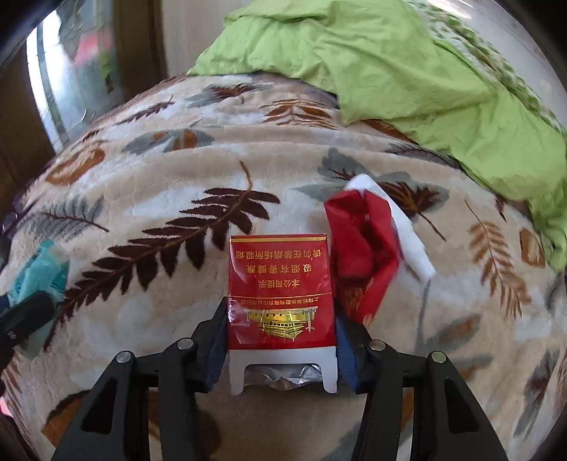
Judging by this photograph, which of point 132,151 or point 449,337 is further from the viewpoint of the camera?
point 132,151

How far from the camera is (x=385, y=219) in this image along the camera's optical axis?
115mm

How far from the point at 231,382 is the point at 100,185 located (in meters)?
0.221

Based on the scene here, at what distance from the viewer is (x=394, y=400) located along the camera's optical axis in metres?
0.046

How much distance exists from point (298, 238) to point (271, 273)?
0.025 meters

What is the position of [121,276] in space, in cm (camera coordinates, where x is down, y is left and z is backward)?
(2.3, 11.4, -12.6)

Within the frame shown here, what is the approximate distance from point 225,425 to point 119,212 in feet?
0.601

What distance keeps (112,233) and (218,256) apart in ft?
0.329

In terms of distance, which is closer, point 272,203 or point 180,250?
point 180,250

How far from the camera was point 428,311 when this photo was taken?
0.422 ft

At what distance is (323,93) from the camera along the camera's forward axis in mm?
331

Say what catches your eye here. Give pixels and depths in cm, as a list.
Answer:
- scrunched red wrapper (365, 255): 11.5 cm
- white tube (403, 230): 14.1 cm
- red cigarette pack (282, 294): 10.3 cm

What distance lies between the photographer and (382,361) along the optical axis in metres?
0.065

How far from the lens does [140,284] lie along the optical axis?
12.5 centimetres

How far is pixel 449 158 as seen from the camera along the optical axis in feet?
0.916

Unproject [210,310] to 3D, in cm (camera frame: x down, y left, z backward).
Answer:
(4.0, 4.2, -12.2)

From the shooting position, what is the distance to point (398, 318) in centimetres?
12.6

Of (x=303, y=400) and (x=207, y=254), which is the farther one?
(x=207, y=254)
